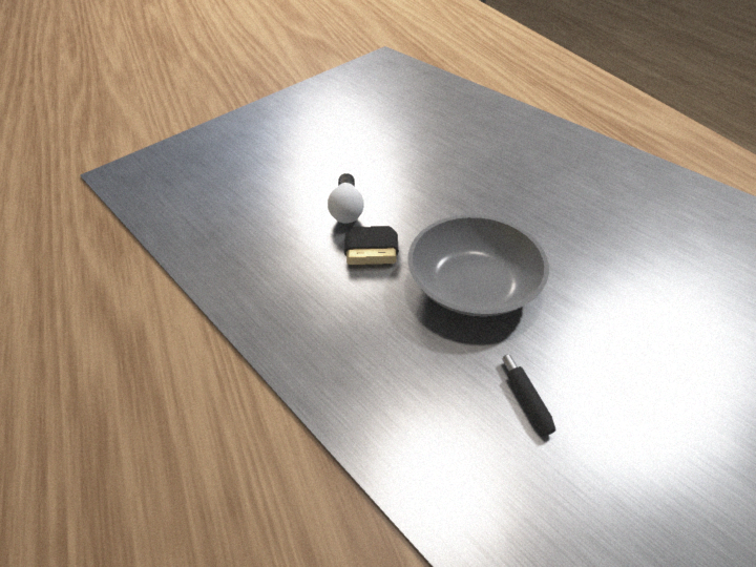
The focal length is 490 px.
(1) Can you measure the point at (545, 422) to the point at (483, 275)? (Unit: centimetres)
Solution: 11.0 centimeters.
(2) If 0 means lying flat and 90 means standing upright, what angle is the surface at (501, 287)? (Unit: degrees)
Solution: 0 deg.
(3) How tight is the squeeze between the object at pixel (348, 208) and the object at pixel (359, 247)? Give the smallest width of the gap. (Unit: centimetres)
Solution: 0.8 centimeters.
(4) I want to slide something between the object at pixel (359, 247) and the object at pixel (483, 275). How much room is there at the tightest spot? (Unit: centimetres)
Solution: 1.6 centimeters.
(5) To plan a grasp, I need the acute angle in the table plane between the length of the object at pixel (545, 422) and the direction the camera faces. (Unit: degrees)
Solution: 16 deg.
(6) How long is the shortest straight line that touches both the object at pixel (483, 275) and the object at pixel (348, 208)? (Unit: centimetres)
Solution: 5.4 centimeters.
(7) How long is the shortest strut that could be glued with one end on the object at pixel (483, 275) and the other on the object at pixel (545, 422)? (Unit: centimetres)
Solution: 2.3 centimeters.
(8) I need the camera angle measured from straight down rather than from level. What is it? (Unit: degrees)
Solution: 42 deg.
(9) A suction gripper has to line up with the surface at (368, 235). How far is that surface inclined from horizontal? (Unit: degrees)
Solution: 0 deg.
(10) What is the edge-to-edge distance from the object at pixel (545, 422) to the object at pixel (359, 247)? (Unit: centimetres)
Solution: 10.1 centimeters.
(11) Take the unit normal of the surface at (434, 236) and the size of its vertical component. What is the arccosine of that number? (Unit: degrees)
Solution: 58 deg.
